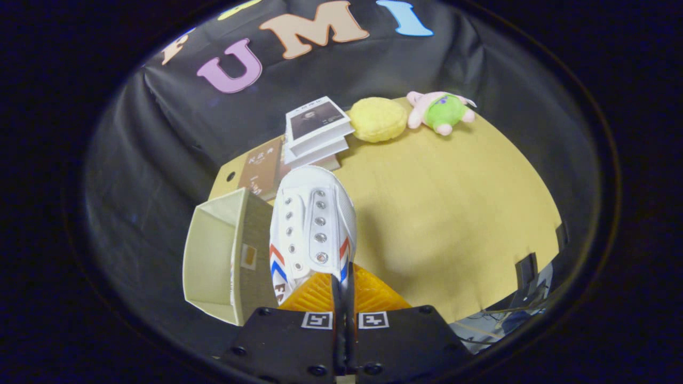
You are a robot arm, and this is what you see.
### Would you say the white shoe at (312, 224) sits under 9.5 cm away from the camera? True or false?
false

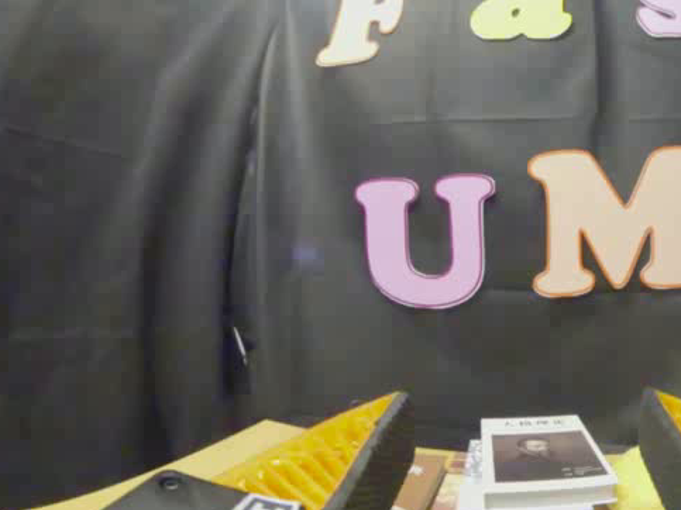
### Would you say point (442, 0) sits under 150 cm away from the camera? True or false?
true

